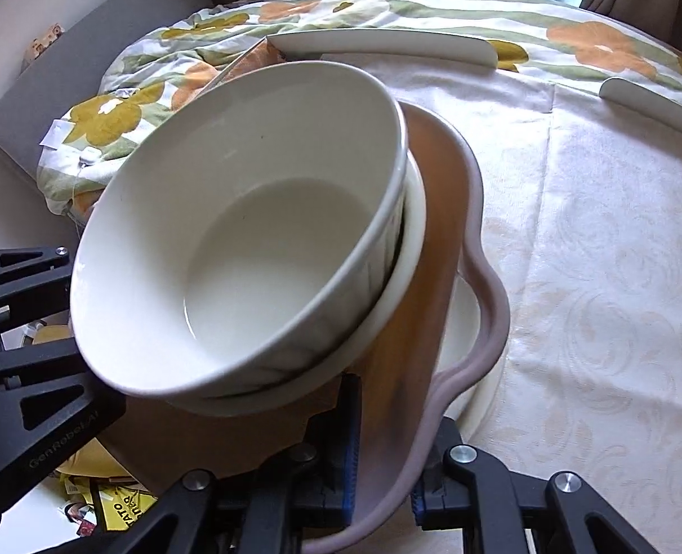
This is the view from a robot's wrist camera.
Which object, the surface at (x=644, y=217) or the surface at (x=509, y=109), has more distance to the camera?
The surface at (x=509, y=109)
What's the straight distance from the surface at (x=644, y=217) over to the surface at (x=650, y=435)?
14.8 cm
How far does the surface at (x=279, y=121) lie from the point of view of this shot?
11.9 cm
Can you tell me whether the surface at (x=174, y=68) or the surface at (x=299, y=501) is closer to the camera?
The surface at (x=299, y=501)
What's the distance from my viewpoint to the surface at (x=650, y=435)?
11.2 cm
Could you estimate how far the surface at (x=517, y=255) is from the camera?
18.0 cm
